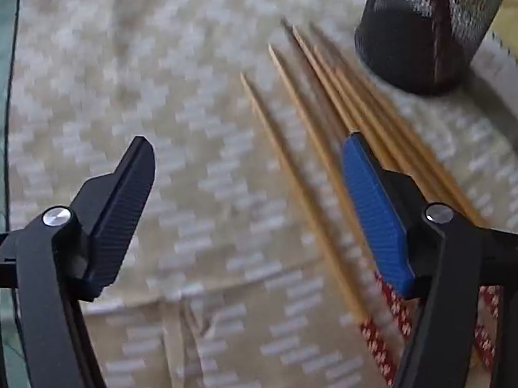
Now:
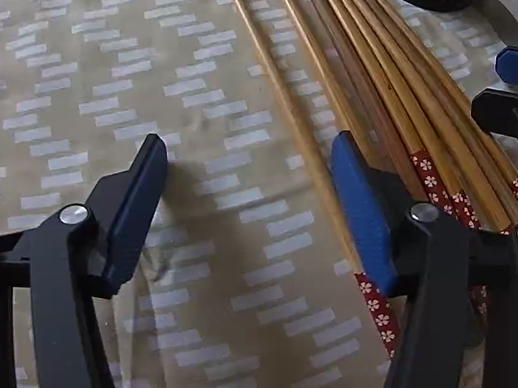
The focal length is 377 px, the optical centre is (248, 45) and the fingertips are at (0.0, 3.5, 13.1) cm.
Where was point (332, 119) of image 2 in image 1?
[337, 203]
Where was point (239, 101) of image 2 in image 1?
[260, 192]
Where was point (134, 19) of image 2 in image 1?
[167, 121]
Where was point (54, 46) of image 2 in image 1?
[98, 145]
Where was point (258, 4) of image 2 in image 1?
[272, 104]
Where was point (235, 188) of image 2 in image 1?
[260, 262]
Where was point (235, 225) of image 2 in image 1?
[261, 291]
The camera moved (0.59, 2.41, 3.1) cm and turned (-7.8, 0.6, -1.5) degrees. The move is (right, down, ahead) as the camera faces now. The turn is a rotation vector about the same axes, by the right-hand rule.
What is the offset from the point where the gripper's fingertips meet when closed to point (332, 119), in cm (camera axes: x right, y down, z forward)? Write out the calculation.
Same point in image 1: (337, 203)
Lens distortion: too large to triangulate
Estimated depth ~ 13.9 cm
Right of the camera = (x - centre x) * depth / focal length = (332 - 248) * 13.9 / 377 = 3.1 cm
Down from the camera = (y - centre y) * depth / focal length = (119 - 45) * 13.9 / 377 = 2.7 cm
From the fingertips = (right, down, depth) - fingertips = (3.1, 2.7, 13.9) - (0.0, 3.5, 13.1) = (3.1, -0.8, 0.8) cm
Between the fingers? maybe
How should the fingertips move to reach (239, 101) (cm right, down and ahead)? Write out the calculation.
Same point in image 1: (260, 192)
Lens distortion: too large to triangulate
Estimated depth ~ 14.1 cm
Right of the camera = (x - centre x) * depth / focal length = (239 - 248) * 14.1 / 377 = -0.3 cm
Down from the camera = (y - centre y) * depth / focal length = (101 - 45) * 14.1 / 377 = 2.1 cm
From the fingertips = (right, down, depth) - fingertips = (-0.3, 2.1, 14.1) - (0.0, 3.5, 13.1) = (-0.3, -1.4, 1.0) cm
Between the fingers? maybe
